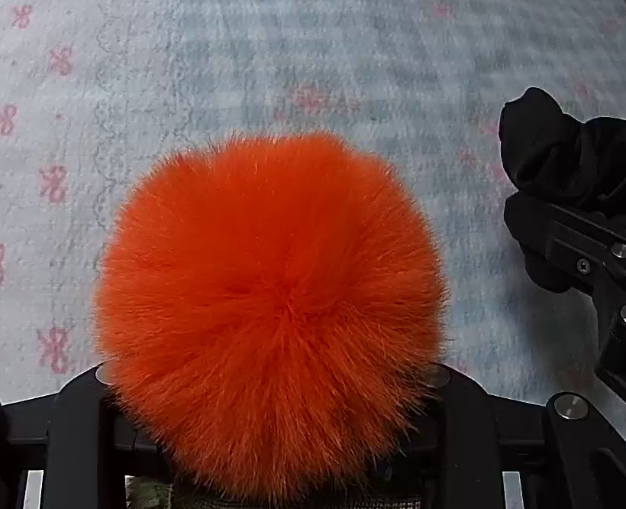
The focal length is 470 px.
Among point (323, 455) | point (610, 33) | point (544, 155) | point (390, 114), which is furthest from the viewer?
point (610, 33)

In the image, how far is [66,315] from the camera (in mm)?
144

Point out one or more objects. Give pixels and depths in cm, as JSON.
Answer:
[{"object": "orange pompom", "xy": [269, 311], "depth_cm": 6.6}]

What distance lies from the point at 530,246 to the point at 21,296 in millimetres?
174

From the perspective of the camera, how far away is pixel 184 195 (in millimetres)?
74

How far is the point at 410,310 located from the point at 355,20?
0.186 metres

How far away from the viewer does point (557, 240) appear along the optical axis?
0.131m

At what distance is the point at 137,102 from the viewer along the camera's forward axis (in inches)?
6.81

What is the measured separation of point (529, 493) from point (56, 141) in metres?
0.186

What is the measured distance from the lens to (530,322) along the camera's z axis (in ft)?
0.587

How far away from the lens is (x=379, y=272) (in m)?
0.072

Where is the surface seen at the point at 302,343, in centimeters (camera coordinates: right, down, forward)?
(-0.1, 1.3, 6.5)

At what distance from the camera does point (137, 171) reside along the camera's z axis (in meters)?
0.165

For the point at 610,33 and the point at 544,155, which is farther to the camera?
the point at 610,33

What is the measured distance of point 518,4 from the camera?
0.250 meters

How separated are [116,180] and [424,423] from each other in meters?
0.138

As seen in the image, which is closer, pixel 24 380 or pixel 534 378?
pixel 24 380

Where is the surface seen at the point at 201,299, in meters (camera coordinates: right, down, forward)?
(-0.016, 0.007, 0.068)
